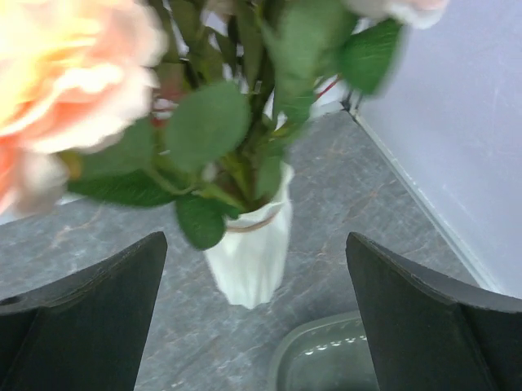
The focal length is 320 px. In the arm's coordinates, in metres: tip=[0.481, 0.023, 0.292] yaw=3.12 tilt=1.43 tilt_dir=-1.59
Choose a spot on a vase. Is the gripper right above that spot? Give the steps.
Vase: at (247, 261)
Where the gripper would land: (262, 336)
Offset right in the picture ≈ -0.009 m
Offset up in the picture ≈ 0.028 m
Picture right, in the arm's axes = (cos(yaw), sin(yaw)) = (cos(3.12), sin(3.12)) = (-1.000, 0.022)
Picture up, in the arm's axes = (-sin(yaw), cos(yaw)) = (-0.022, -1.000)
Move = offset right · picture right + offset up · picture up = -0.009 · (-1.000, 0.022) + 0.028 · (-0.022, -1.000) = (0.008, -0.028) m
Target = tip + move = (0.481, 0.023) + (0.008, -0.028) = (0.489, -0.005) m
Length of the move = √(0.008² + (-0.028)²) = 0.029 m
Lined up (within 0.02 m)? 0.029 ≥ 0.02, so no
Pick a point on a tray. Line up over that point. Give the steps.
Tray: at (323, 356)
Where the gripper would land: (262, 336)
Offset right in the picture ≈ 0.071 m
Offset up in the picture ≈ -0.022 m
Picture right, in the arm's axes = (cos(yaw), sin(yaw)) = (cos(3.12), sin(3.12)) = (-1.000, 0.022)
Picture up, in the arm's axes = (-sin(yaw), cos(yaw)) = (-0.022, -1.000)
Move = offset right · picture right + offset up · picture up = 0.071 · (-1.000, 0.022) + (-0.022) · (-0.022, -1.000) = (-0.071, 0.024) m
Target = tip + move = (0.481, 0.023) + (-0.071, 0.024) = (0.410, 0.047) m
Length of the move = √((-0.071)² + 0.024²) = 0.075 m
Lined up before the move (within 0.02 m)? 0.075 ≥ 0.02, so no
